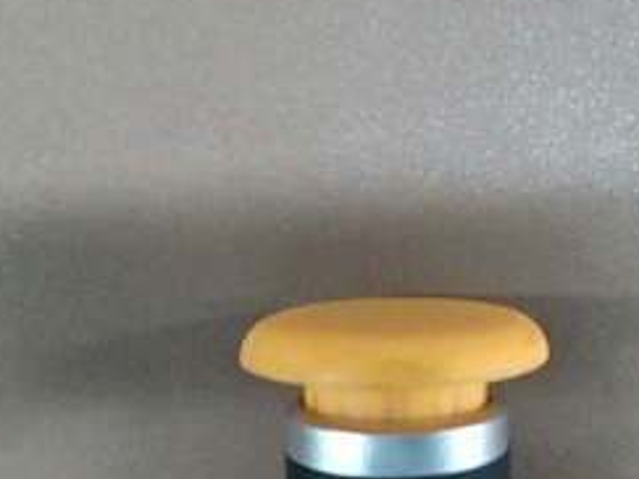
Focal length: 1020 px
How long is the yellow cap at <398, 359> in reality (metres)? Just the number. 0.039
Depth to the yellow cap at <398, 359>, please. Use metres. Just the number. 0.125
